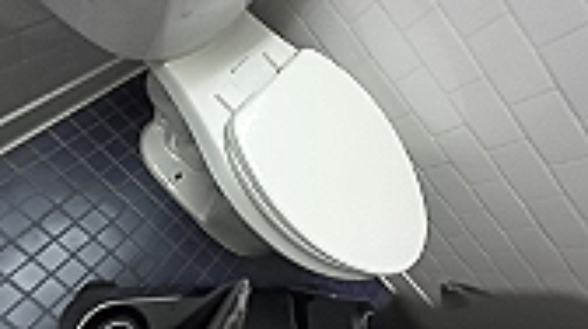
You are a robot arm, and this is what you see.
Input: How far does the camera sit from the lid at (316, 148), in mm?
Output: The camera is 517 mm from the lid at (316, 148).
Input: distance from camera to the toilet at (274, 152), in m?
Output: I'd say 0.467 m.
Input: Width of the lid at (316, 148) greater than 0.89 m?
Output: No.
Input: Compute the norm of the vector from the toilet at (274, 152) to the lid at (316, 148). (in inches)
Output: About 3.3 in, straight-line.
